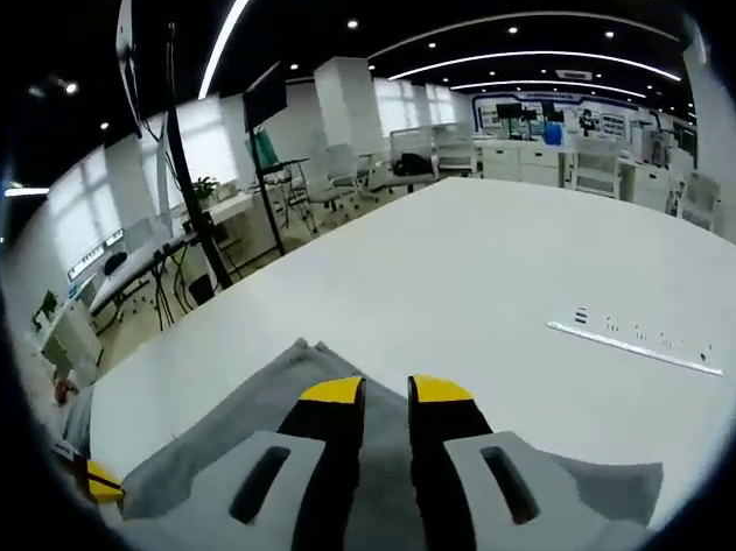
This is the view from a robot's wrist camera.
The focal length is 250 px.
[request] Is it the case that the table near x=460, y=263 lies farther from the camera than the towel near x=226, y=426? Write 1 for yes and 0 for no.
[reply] 1
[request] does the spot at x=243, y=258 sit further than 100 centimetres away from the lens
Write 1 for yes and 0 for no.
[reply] 1
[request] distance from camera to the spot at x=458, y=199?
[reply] Roughly 57.8 centimetres.
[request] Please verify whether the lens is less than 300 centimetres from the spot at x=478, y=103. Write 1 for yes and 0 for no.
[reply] 0
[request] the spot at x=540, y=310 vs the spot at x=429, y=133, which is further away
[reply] That would be the spot at x=429, y=133.
